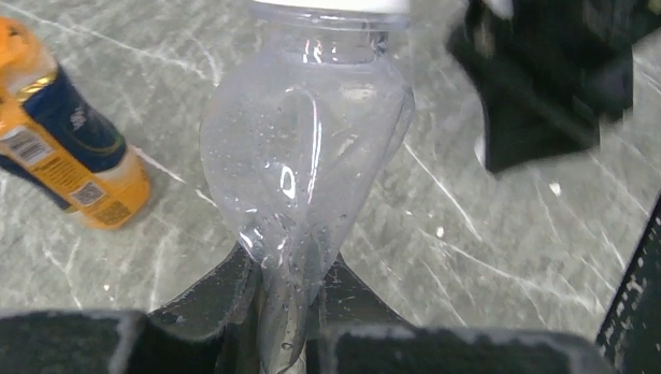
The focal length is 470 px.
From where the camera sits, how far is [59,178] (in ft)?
0.91

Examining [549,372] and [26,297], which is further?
[26,297]

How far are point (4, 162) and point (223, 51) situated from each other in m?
0.23

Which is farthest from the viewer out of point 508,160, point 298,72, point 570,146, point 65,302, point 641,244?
point 641,244

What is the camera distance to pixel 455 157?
399 mm

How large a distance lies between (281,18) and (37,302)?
14.11 inches

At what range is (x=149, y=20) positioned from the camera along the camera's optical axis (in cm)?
44.9

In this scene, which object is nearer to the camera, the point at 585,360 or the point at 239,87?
the point at 585,360

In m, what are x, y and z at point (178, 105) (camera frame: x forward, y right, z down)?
(0.413, -0.137, -0.073)

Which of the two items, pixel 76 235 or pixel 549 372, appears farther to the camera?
pixel 76 235

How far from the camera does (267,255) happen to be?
0.335ft

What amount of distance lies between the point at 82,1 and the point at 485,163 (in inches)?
16.63

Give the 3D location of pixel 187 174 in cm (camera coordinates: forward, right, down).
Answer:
(38.8, -12.1, -1.1)

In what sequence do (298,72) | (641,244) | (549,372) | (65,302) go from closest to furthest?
(549,372) → (298,72) → (65,302) → (641,244)

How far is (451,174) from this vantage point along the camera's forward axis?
39.4cm

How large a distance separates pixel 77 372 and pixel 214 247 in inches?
13.51

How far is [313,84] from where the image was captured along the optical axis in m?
0.09

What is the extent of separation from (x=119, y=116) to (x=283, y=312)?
369 millimetres

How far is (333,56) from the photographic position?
0.281ft

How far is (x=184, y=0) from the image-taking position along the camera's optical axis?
1.508 ft

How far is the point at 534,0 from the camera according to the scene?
21.3 cm

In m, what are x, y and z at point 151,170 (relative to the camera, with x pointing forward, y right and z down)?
(0.389, -0.153, -0.014)

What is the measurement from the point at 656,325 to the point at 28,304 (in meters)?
0.47
